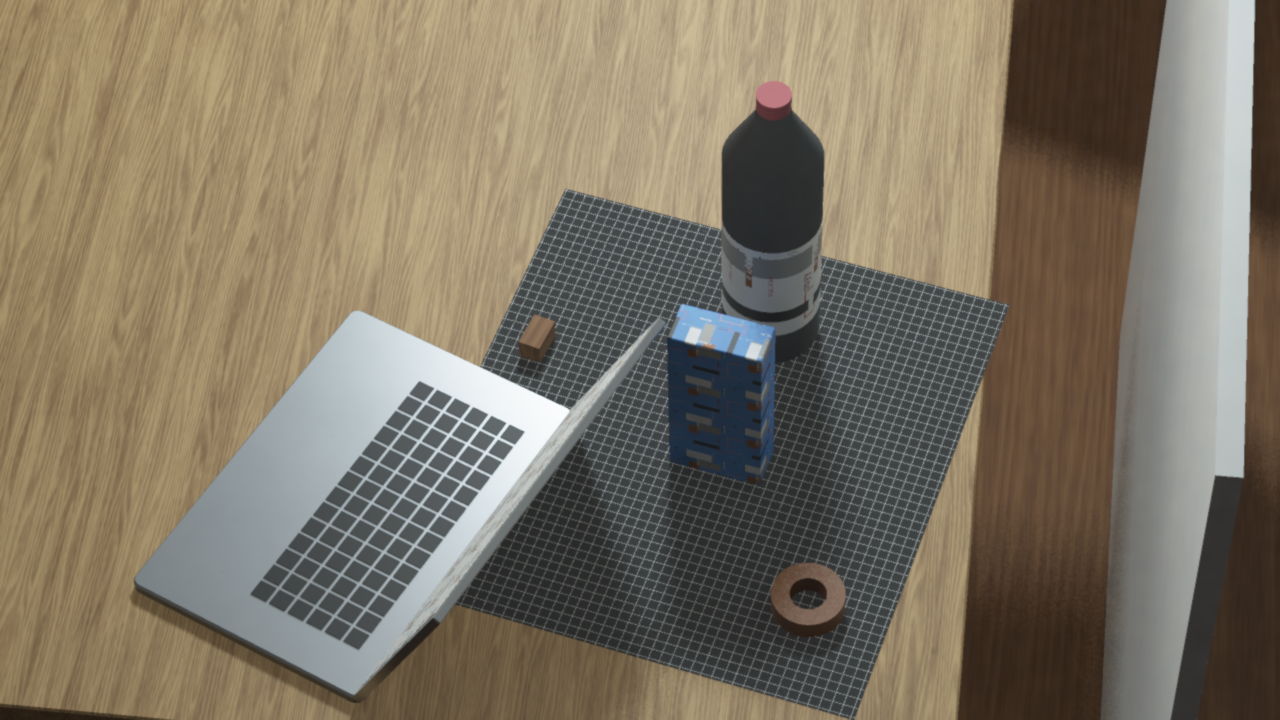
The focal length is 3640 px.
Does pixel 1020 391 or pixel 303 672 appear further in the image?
pixel 1020 391

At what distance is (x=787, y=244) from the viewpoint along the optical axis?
3126 millimetres

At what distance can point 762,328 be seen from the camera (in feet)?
10.019

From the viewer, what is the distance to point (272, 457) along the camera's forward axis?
10.458 ft

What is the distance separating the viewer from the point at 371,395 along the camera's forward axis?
322.7cm

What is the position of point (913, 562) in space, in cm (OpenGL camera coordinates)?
(23.4, -17.4, -312.2)

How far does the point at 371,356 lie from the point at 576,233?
23.5 cm

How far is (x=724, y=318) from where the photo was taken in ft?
10.043

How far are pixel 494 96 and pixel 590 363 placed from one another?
1.097 ft

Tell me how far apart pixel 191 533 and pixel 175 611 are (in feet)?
0.247

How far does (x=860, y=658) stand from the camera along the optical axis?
120.60 inches

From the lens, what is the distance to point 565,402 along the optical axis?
10.608 feet

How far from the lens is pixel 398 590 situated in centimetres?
309.8

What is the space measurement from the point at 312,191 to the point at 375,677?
0.587m

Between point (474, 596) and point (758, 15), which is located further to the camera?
point (758, 15)

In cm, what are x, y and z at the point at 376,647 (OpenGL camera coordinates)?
(-22.2, -24.2, -306.5)

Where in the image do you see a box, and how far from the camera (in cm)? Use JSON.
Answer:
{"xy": [721, 394], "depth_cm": 308.7}

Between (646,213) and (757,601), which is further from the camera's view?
(646,213)
